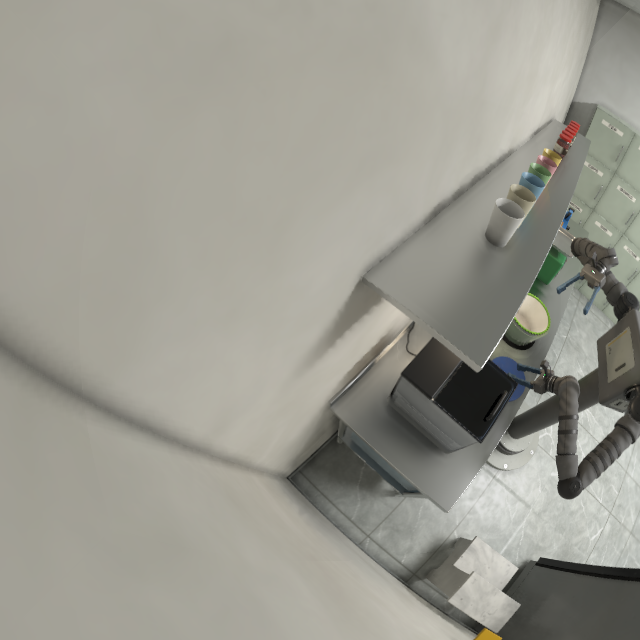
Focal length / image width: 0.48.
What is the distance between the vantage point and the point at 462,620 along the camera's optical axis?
3.624ft

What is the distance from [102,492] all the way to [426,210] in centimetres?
70.4

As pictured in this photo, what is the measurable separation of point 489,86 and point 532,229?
1.266ft

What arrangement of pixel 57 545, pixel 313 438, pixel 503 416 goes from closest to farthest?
1. pixel 57 545
2. pixel 503 416
3. pixel 313 438

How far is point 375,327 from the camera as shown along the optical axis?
0.888m

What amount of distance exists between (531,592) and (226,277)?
2.196 meters

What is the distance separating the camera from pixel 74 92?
10.4 centimetres

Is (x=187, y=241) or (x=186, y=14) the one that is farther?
(x=187, y=241)

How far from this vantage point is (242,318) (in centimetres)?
38.8

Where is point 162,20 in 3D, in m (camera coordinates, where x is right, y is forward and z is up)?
(-0.098, 0.107, 0.187)

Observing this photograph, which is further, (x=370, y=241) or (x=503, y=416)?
(x=503, y=416)

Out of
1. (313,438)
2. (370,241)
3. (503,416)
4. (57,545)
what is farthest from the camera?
(313,438)

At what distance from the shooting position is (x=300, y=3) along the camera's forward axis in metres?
0.152

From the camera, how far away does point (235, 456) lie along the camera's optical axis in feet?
2.368

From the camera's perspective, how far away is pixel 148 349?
0.292 m

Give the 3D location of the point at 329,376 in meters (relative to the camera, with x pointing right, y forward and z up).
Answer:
(0.027, 0.861, -0.160)

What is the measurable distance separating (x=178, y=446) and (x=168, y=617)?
361mm

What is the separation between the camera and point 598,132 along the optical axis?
4.429ft

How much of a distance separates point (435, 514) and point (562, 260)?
162.1cm

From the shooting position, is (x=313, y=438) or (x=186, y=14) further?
(x=313, y=438)

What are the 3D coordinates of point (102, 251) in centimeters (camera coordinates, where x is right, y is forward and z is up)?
(-16.7, 19.1, 5.3)

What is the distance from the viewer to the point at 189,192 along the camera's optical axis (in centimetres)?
22.0

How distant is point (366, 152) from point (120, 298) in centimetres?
32.5
